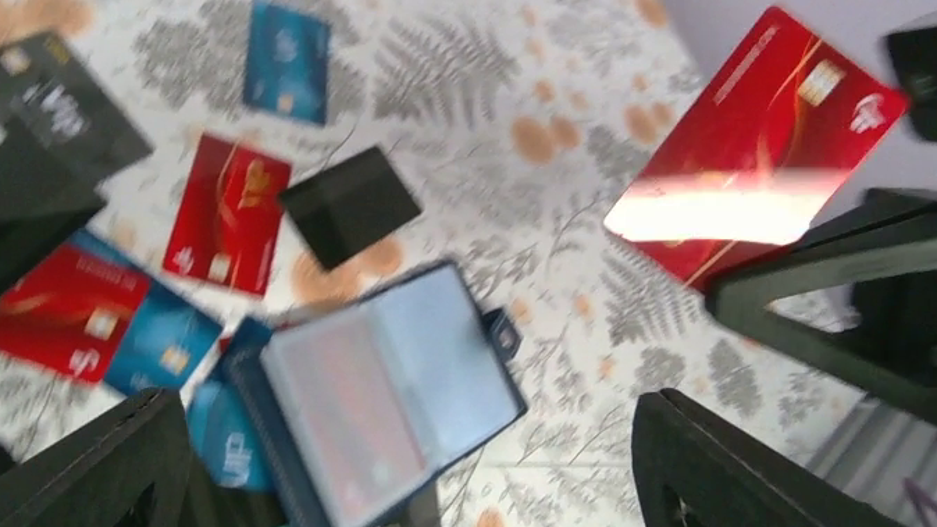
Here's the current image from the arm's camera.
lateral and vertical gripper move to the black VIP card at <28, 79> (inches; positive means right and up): -7.5, 0.1
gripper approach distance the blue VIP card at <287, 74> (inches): 11.9
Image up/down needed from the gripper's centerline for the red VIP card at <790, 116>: up
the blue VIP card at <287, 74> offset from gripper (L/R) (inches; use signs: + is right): -3.1
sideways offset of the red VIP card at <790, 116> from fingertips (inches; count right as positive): 4.6
